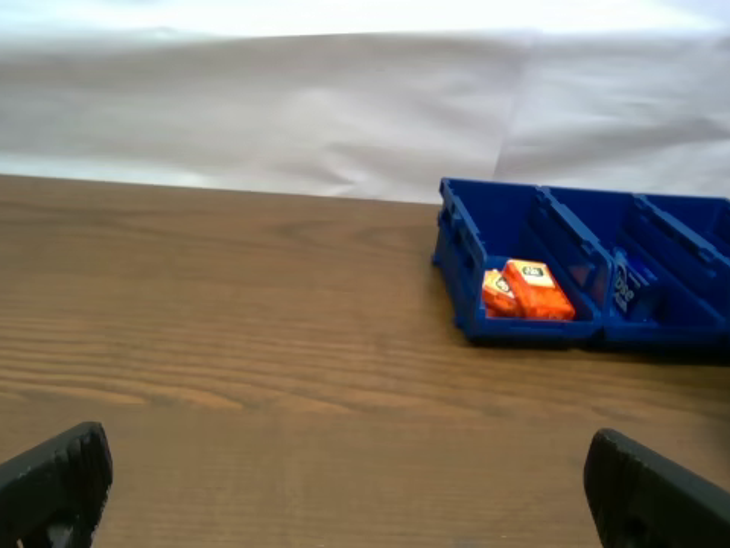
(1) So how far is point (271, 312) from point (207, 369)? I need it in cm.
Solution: Measured point to point, point (271, 312) and point (207, 369) are 8.0 centimetres apart.
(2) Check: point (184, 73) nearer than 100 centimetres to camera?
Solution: yes
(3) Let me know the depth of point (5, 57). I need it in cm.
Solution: Point (5, 57) lies at roughly 50.6 centimetres from the camera.
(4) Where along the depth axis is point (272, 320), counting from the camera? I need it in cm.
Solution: Seen from the camera, point (272, 320) lies at a depth of 39.5 centimetres.
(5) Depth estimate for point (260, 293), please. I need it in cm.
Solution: Relative to the camera, point (260, 293) sits at a depth of 42.6 centimetres.
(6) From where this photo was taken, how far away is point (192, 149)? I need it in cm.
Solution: From the viewpoint of this photo, point (192, 149) is 56.0 centimetres away.
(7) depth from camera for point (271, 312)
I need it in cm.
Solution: As far as I can tell, point (271, 312) is 40.4 centimetres from the camera.
